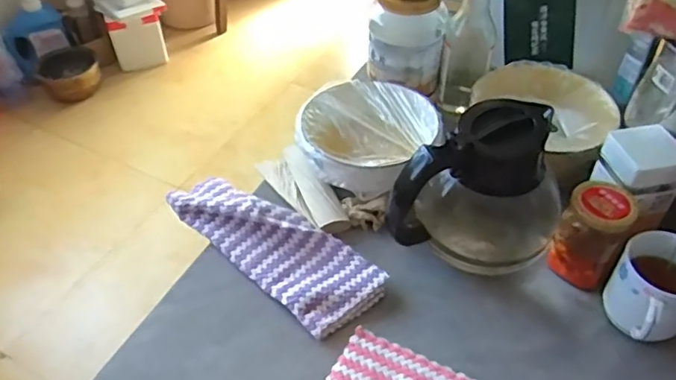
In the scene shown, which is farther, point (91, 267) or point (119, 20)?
point (119, 20)

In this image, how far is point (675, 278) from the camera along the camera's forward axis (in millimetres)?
569

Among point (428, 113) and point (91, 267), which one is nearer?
point (428, 113)

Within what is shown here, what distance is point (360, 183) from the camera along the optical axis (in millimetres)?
671

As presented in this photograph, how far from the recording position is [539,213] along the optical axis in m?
0.629

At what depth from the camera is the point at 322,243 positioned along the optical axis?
66.1 cm

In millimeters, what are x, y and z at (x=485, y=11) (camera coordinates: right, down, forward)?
(194, -236, 763)

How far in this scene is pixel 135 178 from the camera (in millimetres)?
1642

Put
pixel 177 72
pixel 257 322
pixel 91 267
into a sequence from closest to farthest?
pixel 257 322 → pixel 91 267 → pixel 177 72

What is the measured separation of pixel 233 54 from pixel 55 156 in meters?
0.682

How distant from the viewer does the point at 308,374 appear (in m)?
0.569

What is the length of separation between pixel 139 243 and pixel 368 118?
0.908 m

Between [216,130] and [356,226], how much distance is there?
1144mm

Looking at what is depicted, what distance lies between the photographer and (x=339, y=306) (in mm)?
604

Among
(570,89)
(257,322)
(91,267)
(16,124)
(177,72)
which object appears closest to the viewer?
(257,322)

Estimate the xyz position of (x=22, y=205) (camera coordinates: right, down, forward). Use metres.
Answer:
(-0.842, 0.041, 1.546)

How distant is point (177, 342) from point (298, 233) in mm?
176

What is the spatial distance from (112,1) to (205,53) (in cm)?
34.8

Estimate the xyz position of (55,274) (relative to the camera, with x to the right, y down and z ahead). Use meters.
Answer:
(-0.682, 0.205, 1.398)

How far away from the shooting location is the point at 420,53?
791 millimetres

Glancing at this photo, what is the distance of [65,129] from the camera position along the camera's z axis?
68.57 inches

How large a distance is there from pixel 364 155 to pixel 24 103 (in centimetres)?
147.1
